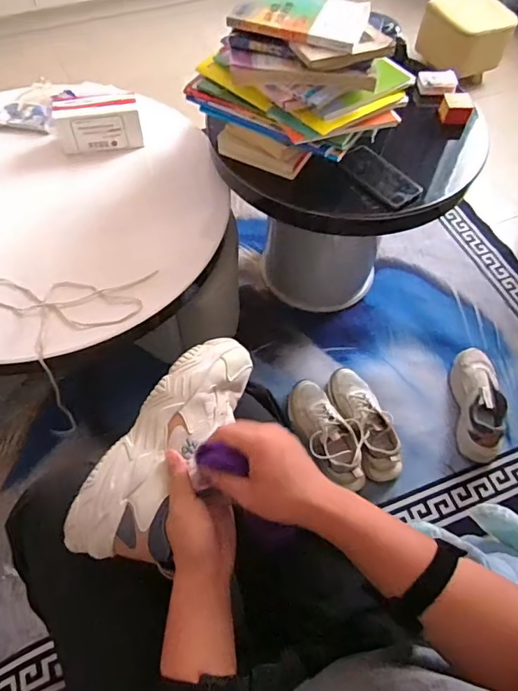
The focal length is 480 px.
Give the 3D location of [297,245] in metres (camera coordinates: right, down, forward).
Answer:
(0.103, -0.270, 1.303)

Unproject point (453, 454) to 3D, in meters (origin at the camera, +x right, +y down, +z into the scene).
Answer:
(0.474, 0.267, 1.159)

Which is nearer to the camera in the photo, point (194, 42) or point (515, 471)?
point (515, 471)

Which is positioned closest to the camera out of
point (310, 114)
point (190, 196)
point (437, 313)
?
point (310, 114)

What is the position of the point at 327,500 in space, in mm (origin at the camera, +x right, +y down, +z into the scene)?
(66, 148, 452)

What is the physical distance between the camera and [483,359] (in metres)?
1.239

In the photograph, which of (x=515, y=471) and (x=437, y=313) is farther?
(x=437, y=313)

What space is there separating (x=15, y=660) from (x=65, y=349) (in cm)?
61.5

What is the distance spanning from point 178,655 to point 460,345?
45.40 inches

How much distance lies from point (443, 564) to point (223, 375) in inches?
11.71

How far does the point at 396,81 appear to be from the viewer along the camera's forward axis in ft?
2.902

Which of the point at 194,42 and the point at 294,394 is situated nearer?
the point at 294,394

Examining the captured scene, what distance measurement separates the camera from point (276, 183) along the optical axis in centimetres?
96.7

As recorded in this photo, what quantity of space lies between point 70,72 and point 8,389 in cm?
172.1

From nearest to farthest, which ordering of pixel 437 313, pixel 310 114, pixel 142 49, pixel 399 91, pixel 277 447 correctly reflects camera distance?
pixel 277 447
pixel 310 114
pixel 399 91
pixel 437 313
pixel 142 49

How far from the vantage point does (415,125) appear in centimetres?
112.8

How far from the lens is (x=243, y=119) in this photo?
879 mm

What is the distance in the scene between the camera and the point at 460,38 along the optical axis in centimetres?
169.6

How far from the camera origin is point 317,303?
1408 millimetres

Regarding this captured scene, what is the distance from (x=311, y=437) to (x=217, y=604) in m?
0.669

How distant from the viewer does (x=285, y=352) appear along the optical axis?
128.6 cm

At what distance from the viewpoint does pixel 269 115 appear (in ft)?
2.807

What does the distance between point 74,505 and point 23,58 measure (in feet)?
7.594
